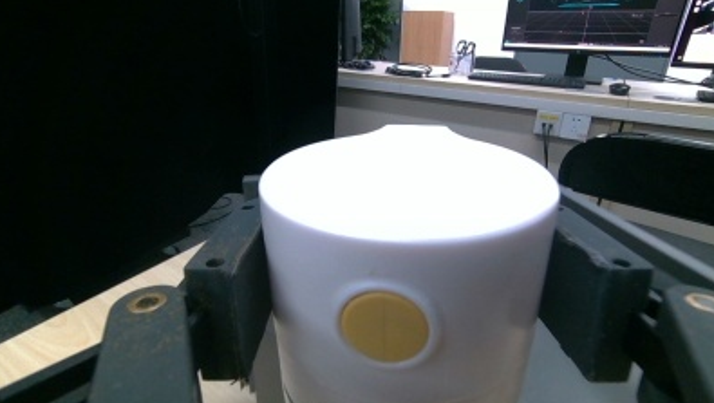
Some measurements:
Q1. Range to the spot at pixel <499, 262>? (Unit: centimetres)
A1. 6.6 centimetres.

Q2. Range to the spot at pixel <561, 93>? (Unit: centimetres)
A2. 137.9 centimetres.

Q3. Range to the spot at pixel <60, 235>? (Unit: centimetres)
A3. 119.6 centimetres.

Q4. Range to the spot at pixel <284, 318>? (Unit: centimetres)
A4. 8.2 centimetres.

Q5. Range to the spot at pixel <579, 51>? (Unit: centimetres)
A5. 155.5 centimetres.

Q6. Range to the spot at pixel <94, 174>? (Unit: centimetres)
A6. 125.6 centimetres.

